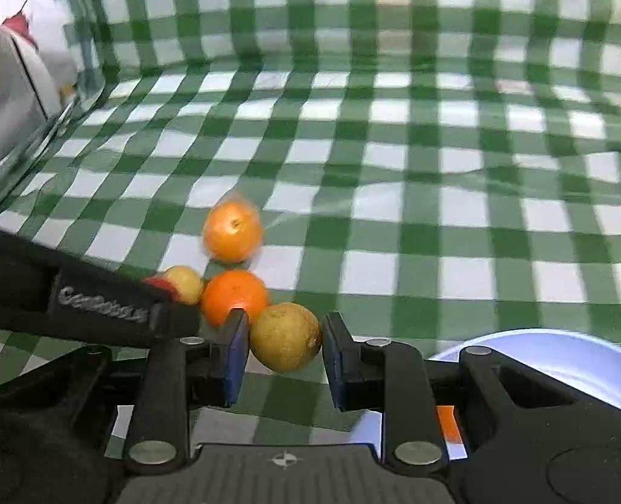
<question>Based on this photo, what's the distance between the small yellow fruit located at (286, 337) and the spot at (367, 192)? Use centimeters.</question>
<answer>19.8</answer>
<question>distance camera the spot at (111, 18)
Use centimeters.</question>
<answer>42.5</answer>
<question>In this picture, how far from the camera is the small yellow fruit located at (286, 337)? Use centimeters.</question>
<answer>13.2</answer>
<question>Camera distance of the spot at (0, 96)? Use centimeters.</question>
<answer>34.4</answer>
